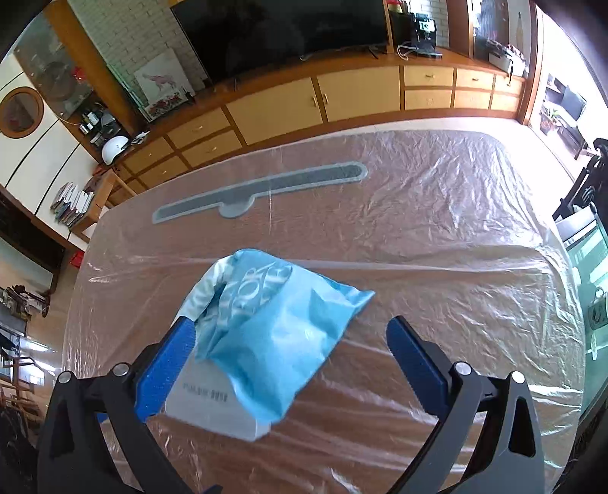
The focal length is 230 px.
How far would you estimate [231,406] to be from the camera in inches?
4.86

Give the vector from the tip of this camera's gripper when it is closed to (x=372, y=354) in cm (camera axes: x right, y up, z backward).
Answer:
(5.1, -2.9, -1.0)

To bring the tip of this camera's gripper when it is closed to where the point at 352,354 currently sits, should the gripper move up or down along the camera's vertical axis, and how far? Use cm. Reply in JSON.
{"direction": "down", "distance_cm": 3.0}

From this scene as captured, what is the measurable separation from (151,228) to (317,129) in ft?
4.727

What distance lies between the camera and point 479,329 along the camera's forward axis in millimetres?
122

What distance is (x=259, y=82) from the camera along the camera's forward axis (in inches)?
44.22

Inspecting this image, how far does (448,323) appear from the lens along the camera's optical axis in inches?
5.19

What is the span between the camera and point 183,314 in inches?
5.98

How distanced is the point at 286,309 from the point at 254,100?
1443 mm

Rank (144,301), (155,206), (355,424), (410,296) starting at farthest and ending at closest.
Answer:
1. (155,206)
2. (144,301)
3. (410,296)
4. (355,424)

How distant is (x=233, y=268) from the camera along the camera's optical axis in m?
0.161

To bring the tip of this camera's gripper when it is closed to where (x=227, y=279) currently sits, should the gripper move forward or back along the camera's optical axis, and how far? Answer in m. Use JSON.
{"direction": "forward", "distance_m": 0.031}

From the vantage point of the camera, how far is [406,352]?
8.5 centimetres

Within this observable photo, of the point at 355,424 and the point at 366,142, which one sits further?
the point at 366,142

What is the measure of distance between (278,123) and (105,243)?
1354 millimetres

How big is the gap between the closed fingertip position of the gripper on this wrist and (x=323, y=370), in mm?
47

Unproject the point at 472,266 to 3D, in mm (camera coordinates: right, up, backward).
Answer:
(139, -9, -142)

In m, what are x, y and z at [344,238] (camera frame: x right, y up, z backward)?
(0.041, 0.013, -0.183)

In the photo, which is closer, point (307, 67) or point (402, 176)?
point (402, 176)

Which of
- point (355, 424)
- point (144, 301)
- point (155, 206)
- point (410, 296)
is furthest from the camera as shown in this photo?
point (155, 206)

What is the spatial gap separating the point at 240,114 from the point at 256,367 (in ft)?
4.930

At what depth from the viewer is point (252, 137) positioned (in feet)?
4.597

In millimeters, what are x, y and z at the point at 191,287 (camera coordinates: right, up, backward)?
(-94, -29, -201)

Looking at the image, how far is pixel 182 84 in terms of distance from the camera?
127.4cm

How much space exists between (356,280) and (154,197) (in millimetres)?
300

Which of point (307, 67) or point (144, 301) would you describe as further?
point (307, 67)

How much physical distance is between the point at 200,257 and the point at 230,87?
1.532 meters
